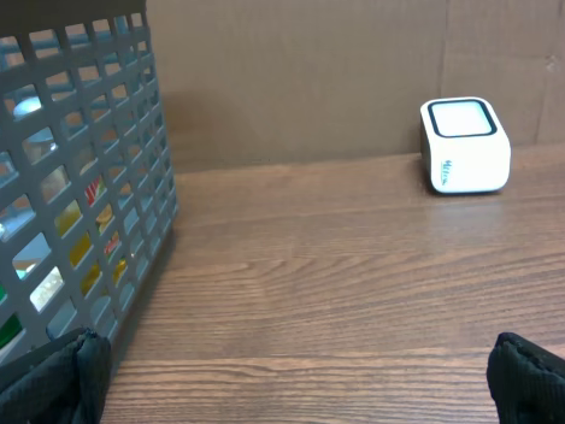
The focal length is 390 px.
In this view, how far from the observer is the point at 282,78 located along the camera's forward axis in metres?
0.58

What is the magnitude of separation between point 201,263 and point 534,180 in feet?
1.38

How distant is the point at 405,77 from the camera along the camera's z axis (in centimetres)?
55.6

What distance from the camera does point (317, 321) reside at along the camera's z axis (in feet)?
1.08

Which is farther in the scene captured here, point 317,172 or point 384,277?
point 317,172

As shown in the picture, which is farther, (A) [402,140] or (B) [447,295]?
(A) [402,140]

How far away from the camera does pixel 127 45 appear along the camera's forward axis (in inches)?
12.43

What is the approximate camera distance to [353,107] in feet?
1.92

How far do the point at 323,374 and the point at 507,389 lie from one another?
213 millimetres

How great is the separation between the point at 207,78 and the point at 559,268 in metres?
0.50

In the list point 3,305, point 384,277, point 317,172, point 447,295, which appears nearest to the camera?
point 3,305

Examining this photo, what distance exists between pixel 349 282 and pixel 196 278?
15.3 cm

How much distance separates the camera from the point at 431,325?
1.007 ft

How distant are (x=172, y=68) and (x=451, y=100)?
15.75 inches

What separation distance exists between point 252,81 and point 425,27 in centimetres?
25.2

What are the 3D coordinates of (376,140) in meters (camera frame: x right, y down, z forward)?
(0.147, -0.112, 0.607)

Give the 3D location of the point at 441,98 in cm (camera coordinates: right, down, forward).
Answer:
(23.3, -16.7, 56.5)

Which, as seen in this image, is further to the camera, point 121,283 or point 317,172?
point 317,172

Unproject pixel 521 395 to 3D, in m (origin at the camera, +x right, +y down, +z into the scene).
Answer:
(0.051, 0.039, 0.081)

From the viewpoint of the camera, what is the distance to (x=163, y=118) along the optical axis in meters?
0.40

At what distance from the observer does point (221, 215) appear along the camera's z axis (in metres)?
0.51

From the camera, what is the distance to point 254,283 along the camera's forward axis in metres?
0.38

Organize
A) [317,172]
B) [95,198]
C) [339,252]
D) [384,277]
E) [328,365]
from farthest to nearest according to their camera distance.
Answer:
[317,172], [339,252], [384,277], [328,365], [95,198]
